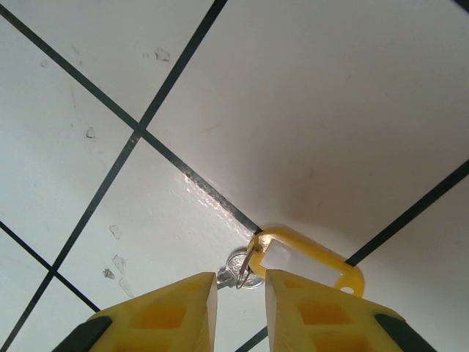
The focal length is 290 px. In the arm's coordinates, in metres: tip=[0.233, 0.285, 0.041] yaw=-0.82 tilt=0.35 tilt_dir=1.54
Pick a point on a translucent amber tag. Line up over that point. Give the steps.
Translucent amber tag: at (308, 262)
Going straight down, the gripper lands at: (257, 246)
Offset right in the picture ≈ 0.021 m
Offset up in the picture ≈ -0.006 m
Picture right, in the arm's axes = (cos(yaw), sin(yaw)) = (cos(-0.82), sin(-0.82)) = (0.682, -0.731)
Picture up, in the arm's axes = (-sin(yaw), cos(yaw)) = (0.731, 0.682)
Move = offset right × picture right + offset up × picture up = 0.021 × (0.682, -0.731) + (-0.006) × (0.731, 0.682) = (0.010, -0.019) m
Goal = tip + move = (0.233, 0.285) + (0.010, -0.019) = (0.243, 0.266) m
Length of the move = √(0.010² + (-0.019)²) = 0.021 m
Lined up to begin with (within 0.02 m)? 0.021 ≥ 0.02, so no
